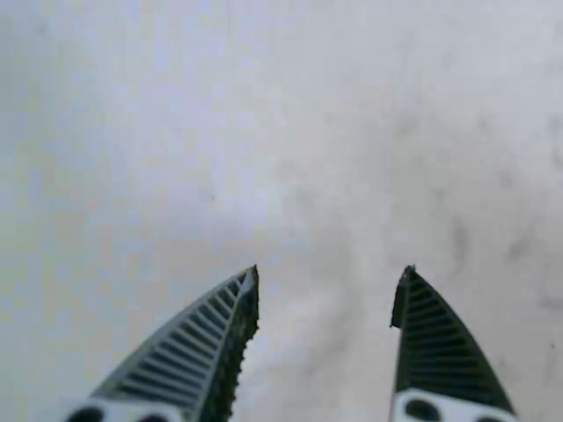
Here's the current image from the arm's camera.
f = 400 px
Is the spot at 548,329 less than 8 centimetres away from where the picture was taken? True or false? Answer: False.
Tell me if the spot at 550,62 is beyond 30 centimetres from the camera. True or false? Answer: False.
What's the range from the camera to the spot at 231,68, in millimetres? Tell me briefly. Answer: The distance from the camera to the spot at 231,68 is 141 millimetres.
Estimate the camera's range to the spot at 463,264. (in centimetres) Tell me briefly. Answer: The depth of the spot at 463,264 is 14.3 centimetres.
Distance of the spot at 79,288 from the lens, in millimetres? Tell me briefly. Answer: In this image, the depth of the spot at 79,288 is roughly 154 millimetres.
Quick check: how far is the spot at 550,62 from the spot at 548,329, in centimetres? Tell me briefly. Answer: The distance of the spot at 550,62 from the spot at 548,329 is about 9.3 centimetres.
